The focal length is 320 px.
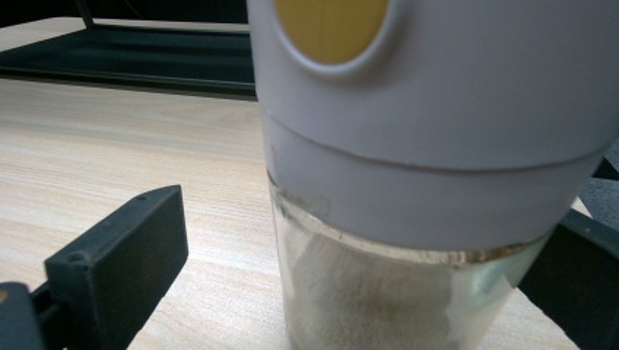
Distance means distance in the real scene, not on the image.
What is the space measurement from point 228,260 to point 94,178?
128mm

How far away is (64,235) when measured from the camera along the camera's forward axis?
0.181 meters

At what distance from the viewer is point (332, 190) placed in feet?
0.210

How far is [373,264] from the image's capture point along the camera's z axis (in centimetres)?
7.0

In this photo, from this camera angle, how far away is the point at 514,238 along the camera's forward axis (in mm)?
64

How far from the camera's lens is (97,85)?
354 millimetres

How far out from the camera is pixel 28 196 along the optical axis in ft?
0.680

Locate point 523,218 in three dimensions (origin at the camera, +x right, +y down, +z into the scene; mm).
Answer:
(41, 8, 61)

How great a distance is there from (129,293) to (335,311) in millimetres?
50

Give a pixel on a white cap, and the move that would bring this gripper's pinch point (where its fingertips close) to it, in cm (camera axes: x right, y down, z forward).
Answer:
[429, 110], offset (0.9, -1.6, -6.5)

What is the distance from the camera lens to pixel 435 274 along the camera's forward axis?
0.067 metres

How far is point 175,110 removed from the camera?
308 mm

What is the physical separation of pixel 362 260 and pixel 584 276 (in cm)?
5.0

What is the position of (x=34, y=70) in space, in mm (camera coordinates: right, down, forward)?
(-315, -119, 361)

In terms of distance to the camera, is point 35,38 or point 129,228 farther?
point 35,38

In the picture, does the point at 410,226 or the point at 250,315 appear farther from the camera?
the point at 250,315

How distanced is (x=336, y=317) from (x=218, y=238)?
0.114 metres

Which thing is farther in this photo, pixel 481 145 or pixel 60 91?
pixel 60 91
